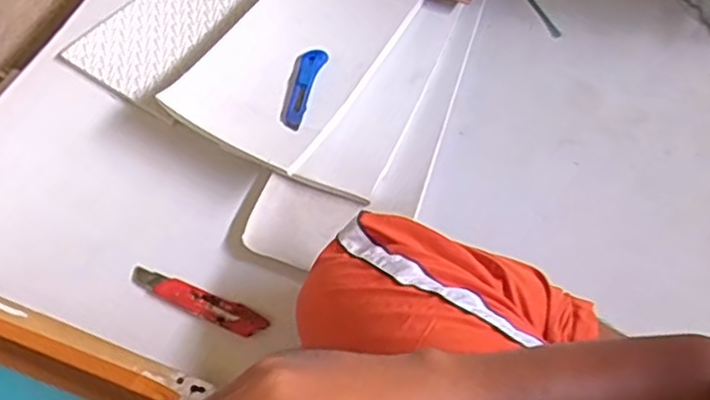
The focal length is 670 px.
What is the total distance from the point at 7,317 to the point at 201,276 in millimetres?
197

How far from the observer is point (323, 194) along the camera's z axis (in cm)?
80.3

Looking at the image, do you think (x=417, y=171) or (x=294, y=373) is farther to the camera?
(x=417, y=171)

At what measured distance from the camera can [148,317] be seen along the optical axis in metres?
0.737

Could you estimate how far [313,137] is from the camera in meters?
0.807

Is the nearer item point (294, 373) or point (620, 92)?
point (294, 373)

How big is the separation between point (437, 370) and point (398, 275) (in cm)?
28.9

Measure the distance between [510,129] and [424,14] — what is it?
20.7 centimetres

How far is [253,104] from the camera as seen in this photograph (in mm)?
826

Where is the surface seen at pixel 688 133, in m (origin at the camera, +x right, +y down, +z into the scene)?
(0.440, -0.088, 0.873)

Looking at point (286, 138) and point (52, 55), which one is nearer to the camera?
point (286, 138)

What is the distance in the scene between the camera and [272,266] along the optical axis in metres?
0.770

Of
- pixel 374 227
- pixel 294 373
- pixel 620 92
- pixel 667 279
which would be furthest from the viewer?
pixel 620 92

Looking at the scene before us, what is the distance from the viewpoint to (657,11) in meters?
0.993

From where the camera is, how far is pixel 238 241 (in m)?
0.779

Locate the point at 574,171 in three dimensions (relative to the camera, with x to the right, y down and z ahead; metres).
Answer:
(0.283, -0.037, 0.855)

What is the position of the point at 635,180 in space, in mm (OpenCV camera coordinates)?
(356, -25, 843)

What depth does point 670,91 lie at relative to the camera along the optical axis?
90.5 cm

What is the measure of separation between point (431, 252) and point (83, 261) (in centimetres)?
40.5

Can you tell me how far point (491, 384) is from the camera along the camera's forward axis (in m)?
0.333

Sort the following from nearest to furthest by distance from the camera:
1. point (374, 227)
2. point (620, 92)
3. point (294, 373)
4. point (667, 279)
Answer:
point (294, 373) < point (374, 227) < point (667, 279) < point (620, 92)

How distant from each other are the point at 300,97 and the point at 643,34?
51.5 centimetres

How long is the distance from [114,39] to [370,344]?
59.3 cm
